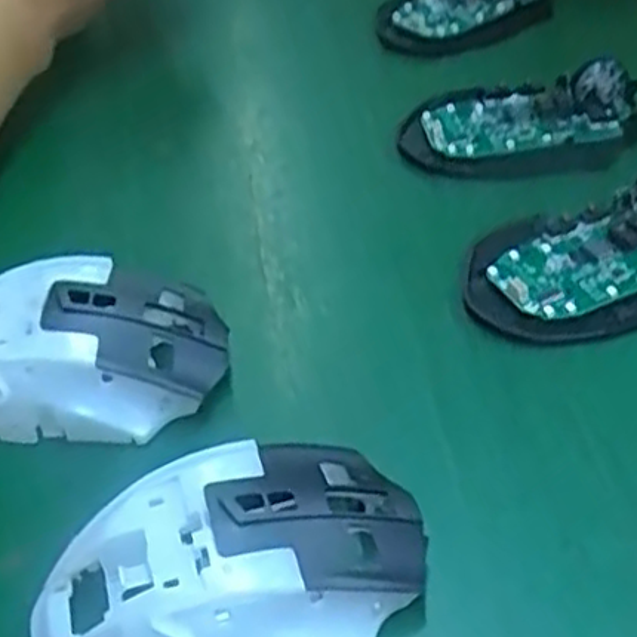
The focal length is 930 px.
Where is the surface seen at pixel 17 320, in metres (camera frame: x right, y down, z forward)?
(-0.107, 0.001, 0.331)

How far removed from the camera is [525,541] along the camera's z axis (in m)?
0.29

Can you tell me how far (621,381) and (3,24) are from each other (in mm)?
313

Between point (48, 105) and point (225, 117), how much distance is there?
115 mm

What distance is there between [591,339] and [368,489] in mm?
121

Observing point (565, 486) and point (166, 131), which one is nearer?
point (565, 486)

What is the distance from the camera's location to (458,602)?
0.27 m

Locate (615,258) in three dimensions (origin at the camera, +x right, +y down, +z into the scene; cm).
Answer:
(11.9, -2.4, 37.4)

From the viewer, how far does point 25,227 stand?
1.592 feet

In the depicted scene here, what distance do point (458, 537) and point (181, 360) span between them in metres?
0.12

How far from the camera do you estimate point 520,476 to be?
12.10 inches

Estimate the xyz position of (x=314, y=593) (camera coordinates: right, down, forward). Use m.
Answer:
(-0.001, 0.076, 0.254)

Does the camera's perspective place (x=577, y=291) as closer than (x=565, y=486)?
No

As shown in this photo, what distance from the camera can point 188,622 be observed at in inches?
9.82

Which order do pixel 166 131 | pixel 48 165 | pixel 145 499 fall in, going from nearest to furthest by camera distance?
pixel 145 499
pixel 48 165
pixel 166 131

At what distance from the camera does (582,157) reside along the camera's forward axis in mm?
441

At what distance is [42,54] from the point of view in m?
0.48

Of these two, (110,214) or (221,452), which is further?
(110,214)

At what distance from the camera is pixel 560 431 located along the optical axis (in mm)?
320

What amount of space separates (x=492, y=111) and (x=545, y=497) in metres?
0.22

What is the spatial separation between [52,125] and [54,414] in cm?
21.9

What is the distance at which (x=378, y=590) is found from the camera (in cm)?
26.6

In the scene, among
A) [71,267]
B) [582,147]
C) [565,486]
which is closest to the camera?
[565,486]
